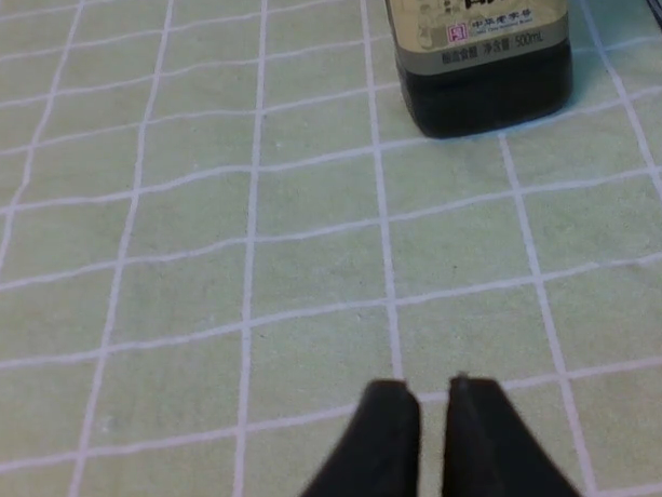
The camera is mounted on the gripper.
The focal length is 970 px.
Question: Guess how far the surface at (x=12, y=51) is from the lens. A rough figure will do.
Answer: 51 cm

Question: what is distance of the surface at (x=516, y=128) to the camera
A rough figure will do.
Answer: 38 cm

Question: distance from the surface at (x=369, y=180) to the surface at (x=516, y=128)? A rough figure will do.
Answer: 6 cm

